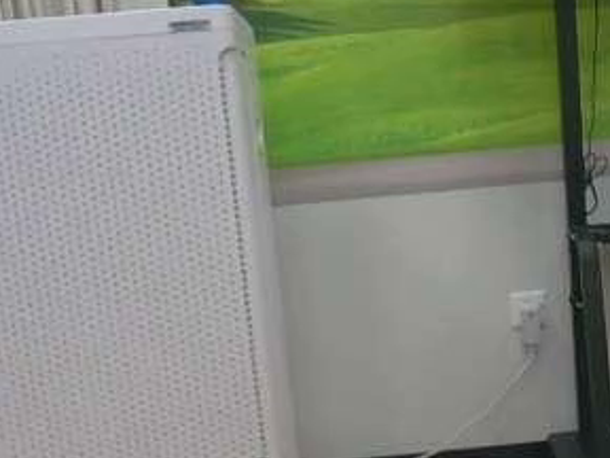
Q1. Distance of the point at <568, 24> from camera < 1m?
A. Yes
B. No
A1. B. No

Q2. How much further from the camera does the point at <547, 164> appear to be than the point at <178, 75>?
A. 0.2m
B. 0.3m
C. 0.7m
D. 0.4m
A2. D. 0.4m

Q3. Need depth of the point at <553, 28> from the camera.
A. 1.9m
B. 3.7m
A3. A. 1.9m

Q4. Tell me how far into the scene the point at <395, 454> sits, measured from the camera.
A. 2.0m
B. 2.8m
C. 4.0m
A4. A. 2.0m

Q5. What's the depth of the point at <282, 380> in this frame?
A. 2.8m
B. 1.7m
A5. B. 1.7m

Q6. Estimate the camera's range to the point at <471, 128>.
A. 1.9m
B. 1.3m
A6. A. 1.9m

